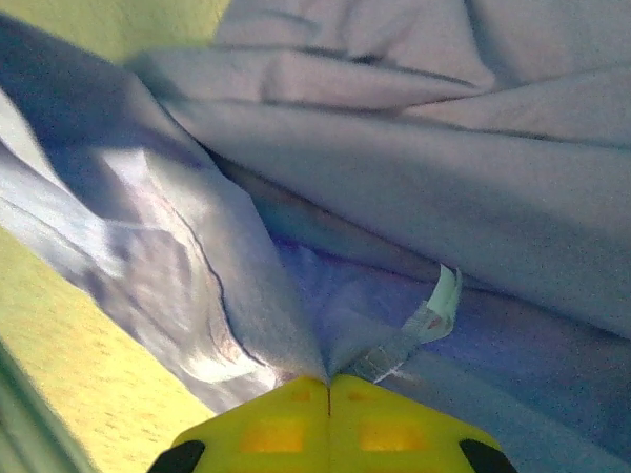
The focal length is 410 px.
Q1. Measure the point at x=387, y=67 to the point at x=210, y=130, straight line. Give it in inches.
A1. 4.1

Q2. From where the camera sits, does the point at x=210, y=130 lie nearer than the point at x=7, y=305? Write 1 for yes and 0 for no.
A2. 1

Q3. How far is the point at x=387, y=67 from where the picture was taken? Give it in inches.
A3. 8.6

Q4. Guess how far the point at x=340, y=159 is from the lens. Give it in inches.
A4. 8.2

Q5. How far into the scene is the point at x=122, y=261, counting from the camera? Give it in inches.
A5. 9.2

